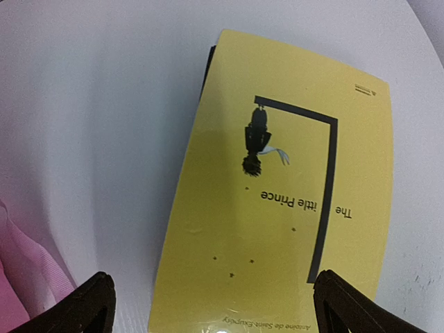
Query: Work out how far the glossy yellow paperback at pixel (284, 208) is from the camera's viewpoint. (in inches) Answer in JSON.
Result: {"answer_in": 5.3}
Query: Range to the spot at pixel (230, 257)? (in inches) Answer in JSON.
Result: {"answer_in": 5.0}
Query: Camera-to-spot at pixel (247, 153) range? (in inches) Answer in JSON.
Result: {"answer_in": 5.5}
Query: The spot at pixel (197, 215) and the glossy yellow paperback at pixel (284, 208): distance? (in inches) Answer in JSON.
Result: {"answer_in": 2.0}
